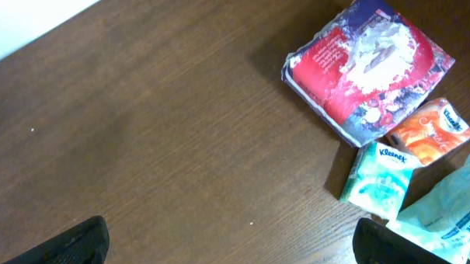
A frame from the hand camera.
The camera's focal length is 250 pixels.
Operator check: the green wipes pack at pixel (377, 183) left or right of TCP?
right
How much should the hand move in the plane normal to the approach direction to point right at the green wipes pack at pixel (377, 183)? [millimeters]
right 154 millimeters, then down 81 millimeters
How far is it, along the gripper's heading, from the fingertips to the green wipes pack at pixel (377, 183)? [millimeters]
149 millimeters
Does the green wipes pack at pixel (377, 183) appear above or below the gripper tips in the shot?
above
